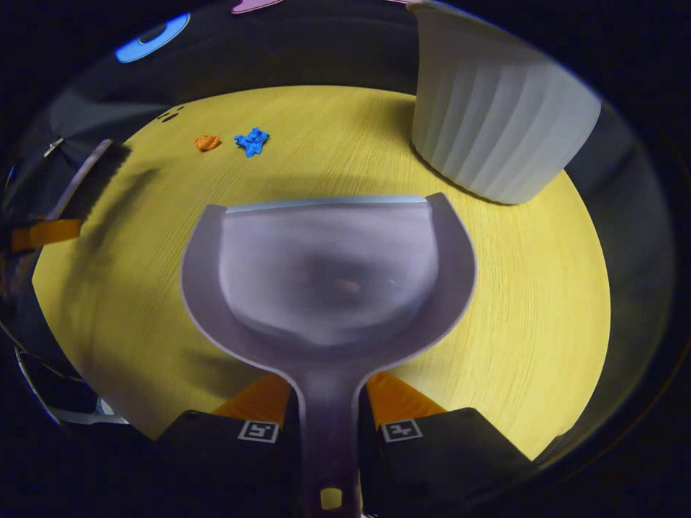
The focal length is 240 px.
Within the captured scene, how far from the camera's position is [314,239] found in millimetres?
174

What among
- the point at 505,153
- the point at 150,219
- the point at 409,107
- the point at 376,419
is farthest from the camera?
the point at 409,107

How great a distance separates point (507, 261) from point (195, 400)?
0.993 feet

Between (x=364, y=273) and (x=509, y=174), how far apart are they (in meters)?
0.173

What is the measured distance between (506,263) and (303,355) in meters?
0.193

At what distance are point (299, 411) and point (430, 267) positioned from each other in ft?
0.450

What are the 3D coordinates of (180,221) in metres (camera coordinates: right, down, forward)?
(-0.174, -0.046, 0.196)

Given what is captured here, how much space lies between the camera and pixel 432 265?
0.543ft

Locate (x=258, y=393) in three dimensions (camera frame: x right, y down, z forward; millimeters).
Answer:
(-42, 77, 91)

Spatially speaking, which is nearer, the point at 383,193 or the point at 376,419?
the point at 376,419

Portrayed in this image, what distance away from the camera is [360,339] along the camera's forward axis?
0.144 metres

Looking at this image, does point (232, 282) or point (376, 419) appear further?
point (232, 282)

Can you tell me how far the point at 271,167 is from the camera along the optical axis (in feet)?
0.744

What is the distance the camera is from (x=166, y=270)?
0.559 feet

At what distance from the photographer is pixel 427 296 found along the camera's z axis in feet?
0.511

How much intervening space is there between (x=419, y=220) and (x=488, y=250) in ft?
0.244

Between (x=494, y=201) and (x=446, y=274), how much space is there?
13.9cm

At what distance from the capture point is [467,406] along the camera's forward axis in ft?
0.403

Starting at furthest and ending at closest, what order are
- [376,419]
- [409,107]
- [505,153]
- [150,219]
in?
[409,107] → [150,219] → [505,153] → [376,419]

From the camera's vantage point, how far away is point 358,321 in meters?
0.149

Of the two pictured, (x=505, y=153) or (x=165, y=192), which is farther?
(x=165, y=192)

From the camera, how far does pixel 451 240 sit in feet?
0.513

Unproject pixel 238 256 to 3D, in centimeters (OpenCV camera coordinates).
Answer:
(-8.4, -0.3, 16.9)
